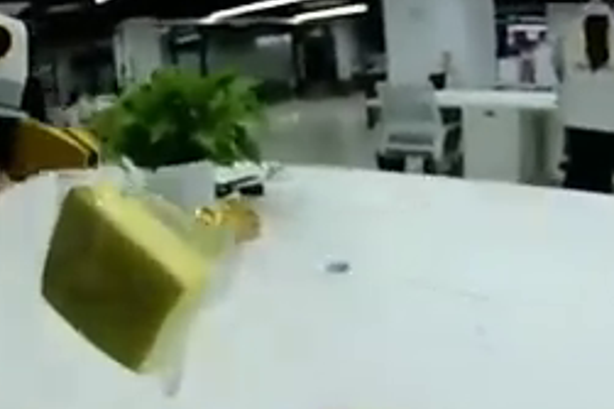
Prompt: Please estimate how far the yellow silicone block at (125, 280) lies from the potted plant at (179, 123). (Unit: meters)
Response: 0.813

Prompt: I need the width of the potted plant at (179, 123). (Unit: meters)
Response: 0.284

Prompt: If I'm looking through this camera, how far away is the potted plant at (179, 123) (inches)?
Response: 39.1

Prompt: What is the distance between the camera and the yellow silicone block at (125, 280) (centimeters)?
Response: 24.1

